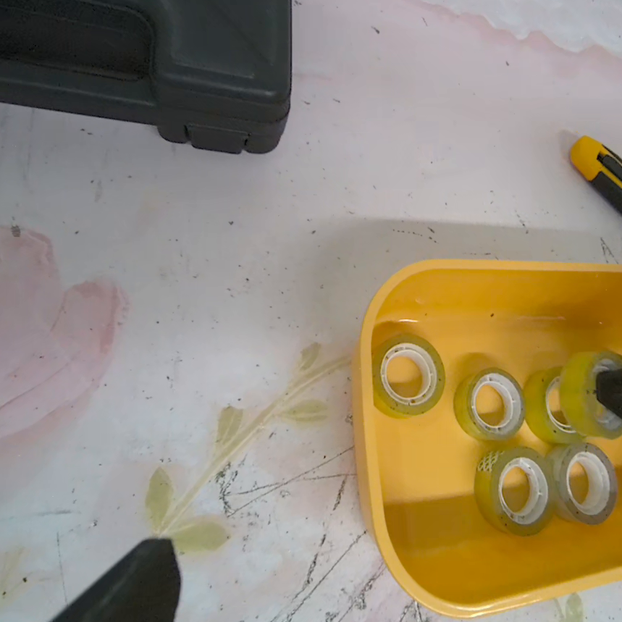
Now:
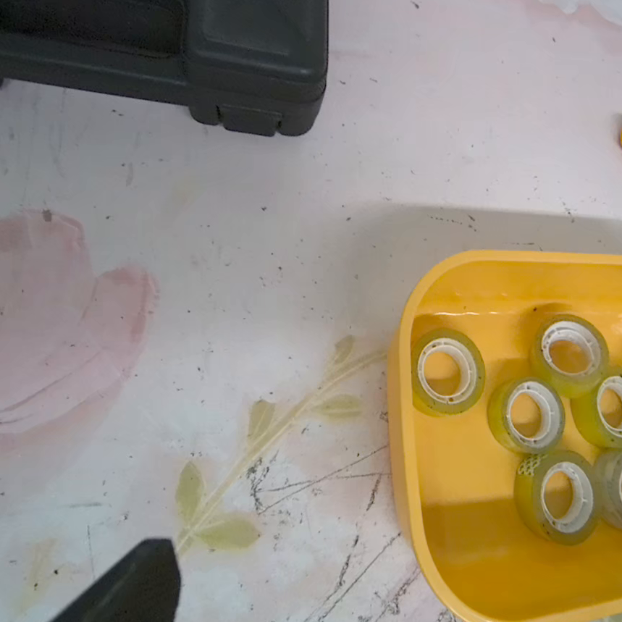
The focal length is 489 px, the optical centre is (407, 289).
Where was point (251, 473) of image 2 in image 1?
[220, 477]
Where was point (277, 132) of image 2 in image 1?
[244, 150]
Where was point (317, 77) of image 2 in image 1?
[281, 99]
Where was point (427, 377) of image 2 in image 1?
[390, 381]
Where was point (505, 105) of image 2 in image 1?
[462, 124]
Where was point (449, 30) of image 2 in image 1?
[408, 54]
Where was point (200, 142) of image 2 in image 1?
[168, 159]
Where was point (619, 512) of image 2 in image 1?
[567, 504]
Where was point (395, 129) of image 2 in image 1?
[358, 147]
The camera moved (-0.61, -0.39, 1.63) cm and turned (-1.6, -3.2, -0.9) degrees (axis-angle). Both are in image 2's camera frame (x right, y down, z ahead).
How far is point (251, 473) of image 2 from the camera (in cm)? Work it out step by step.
Same point in image 1: (220, 477)
Lens distortion: small, but non-square pixels can throw off triangulation
Estimated depth: about 24.9 cm
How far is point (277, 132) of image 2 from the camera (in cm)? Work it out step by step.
Same point in image 1: (244, 150)
Lens distortion: small, but non-square pixels can throw off triangulation
Estimated depth: about 30.2 cm
